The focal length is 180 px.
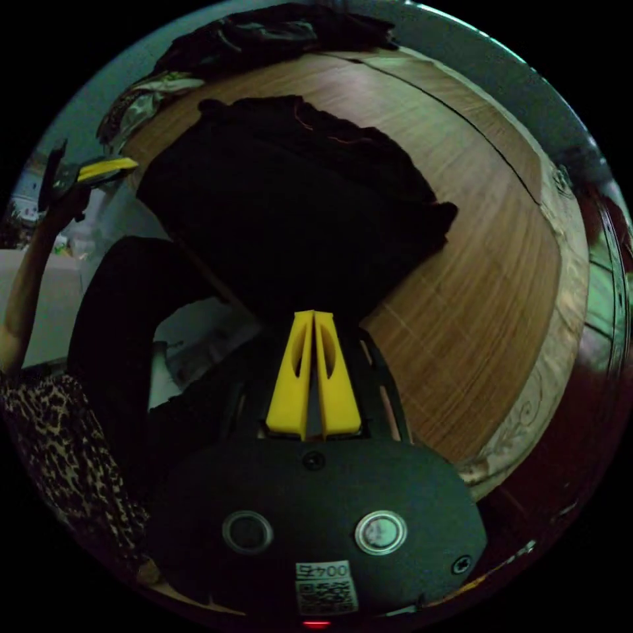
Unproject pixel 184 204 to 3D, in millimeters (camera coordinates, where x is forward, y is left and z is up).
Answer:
(214, 215, 186)

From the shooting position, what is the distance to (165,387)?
0.34 metres

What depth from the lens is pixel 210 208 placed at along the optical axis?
212 millimetres

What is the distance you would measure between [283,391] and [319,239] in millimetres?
196

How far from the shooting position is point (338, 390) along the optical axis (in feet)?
0.23

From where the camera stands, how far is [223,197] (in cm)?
21.0

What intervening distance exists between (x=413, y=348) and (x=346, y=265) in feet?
0.47

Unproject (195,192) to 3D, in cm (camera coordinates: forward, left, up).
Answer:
(21.0, 19.5, 20.2)

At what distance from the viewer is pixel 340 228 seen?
0.21 meters

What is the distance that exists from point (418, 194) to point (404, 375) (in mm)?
267

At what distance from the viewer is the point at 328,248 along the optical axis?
0.710ft

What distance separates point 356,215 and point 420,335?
182 millimetres

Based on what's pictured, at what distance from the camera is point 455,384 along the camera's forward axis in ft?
0.77

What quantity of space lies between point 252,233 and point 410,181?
24.7 cm

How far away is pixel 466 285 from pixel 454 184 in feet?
0.63

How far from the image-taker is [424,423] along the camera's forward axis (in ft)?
0.77

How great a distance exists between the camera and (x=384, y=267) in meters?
0.22

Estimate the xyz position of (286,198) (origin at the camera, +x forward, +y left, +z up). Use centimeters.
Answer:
(21.0, 4.2, 16.1)
